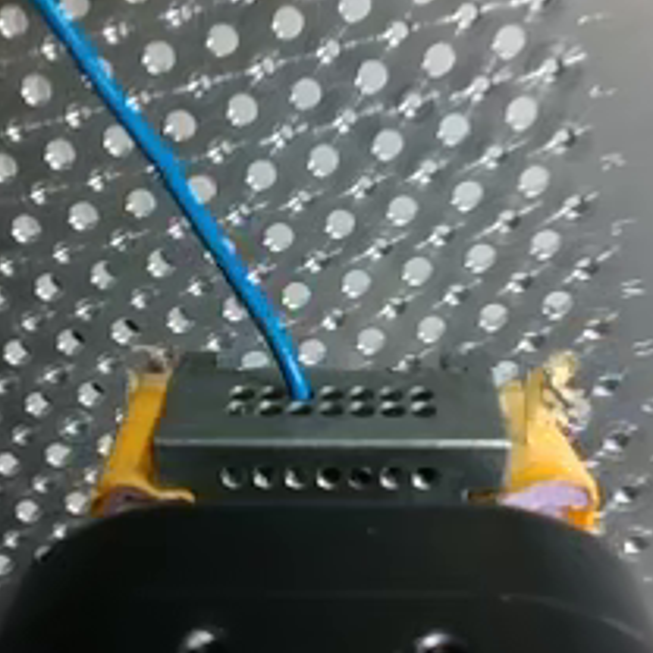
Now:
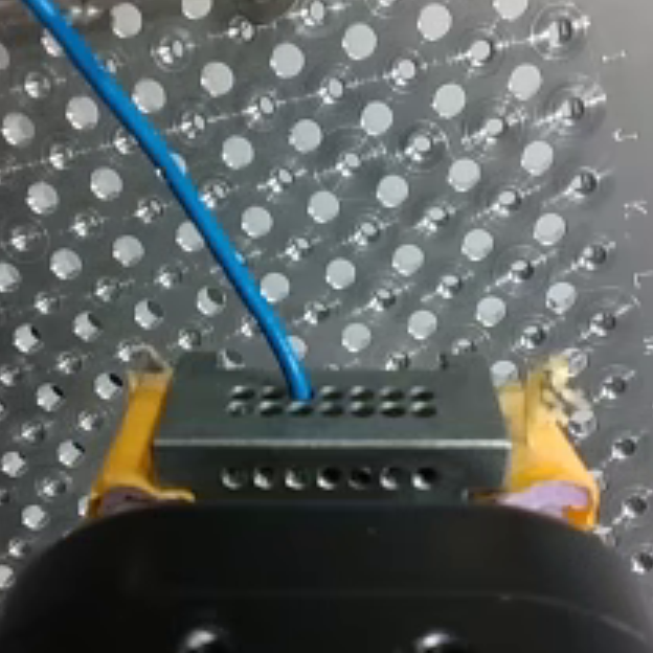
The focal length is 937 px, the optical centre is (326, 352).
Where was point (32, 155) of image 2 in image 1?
[50, 113]
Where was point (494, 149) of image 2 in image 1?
[480, 104]
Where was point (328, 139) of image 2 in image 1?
[326, 97]
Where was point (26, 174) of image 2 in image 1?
[44, 131]
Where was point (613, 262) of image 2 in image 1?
[593, 211]
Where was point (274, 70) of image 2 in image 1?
[276, 32]
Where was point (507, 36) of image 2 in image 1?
out of view
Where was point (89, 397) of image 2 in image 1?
[105, 341]
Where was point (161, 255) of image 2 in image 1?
[171, 208]
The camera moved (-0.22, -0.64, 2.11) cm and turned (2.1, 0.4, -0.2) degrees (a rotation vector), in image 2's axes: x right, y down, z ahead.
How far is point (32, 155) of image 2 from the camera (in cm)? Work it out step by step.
Match in image 1: (50, 113)
Lens distortion: small
Corrected for the turn = (50, 113) rotated by (-2.1, -0.4, 0.2) degrees = (46, 148)
Parallax in x = 46 - 32 = 14 px
Pixels from centre = 46 - 326 = -280 px
Depth = (focal length * move right - pixels from centre * move ahead) / parallax = (937 * (-0.22) - (-280) * 2.11) / 14 = (-206.14 - (-590.8)) / 14 = 384.66 / 14 = 27.5 cm
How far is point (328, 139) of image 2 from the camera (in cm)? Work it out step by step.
Match in image 1: (326, 97)
Lens distortion: small
Corrected for the turn = (326, 97) rotated by (-2.1, -0.4, 0.2) degrees = (320, 134)
Parallax in x = 320 - 328 = -8 px, too small to triangulate
Depth ≈ 26.2 cm
